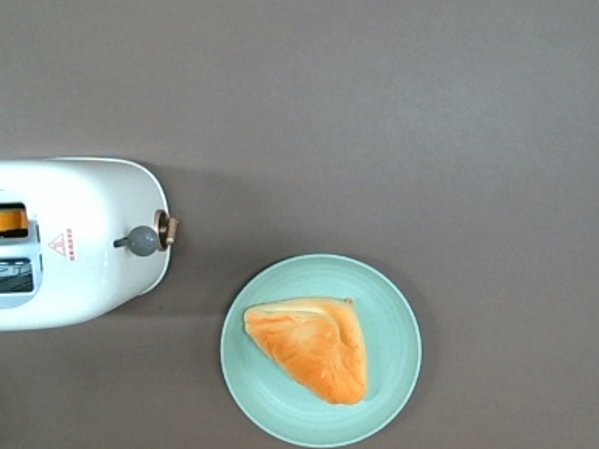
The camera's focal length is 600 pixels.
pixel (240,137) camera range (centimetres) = 60.0
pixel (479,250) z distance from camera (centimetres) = 59.1
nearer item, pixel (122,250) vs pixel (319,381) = pixel (122,250)
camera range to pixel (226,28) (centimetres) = 59.2
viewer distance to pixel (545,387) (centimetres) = 59.7
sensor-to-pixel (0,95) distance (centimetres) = 61.4
